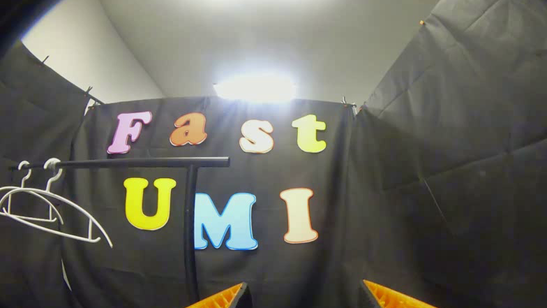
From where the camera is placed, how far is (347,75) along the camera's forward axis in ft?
8.839

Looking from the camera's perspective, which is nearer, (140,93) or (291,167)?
(291,167)

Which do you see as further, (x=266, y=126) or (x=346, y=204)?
(x=266, y=126)

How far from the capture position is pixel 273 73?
111.25 inches

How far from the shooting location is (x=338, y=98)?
3.213m

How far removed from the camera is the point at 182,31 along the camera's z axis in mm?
2025

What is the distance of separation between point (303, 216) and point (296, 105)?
2.492 ft

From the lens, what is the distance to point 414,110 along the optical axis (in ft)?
2.027

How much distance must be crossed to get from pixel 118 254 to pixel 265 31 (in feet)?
8.164

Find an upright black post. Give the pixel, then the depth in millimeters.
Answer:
[191,233], 319 millimeters

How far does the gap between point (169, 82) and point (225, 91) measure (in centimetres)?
88.9

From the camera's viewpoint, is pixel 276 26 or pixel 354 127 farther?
pixel 276 26

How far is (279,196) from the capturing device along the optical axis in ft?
3.558

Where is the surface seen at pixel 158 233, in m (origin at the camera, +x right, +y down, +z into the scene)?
(-0.595, 0.421, 0.949)

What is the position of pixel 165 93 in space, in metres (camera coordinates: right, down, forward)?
(-1.755, -1.133, 3.192)

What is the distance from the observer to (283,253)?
3.135ft

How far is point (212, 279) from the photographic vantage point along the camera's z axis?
870mm

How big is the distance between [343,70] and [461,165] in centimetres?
260.3
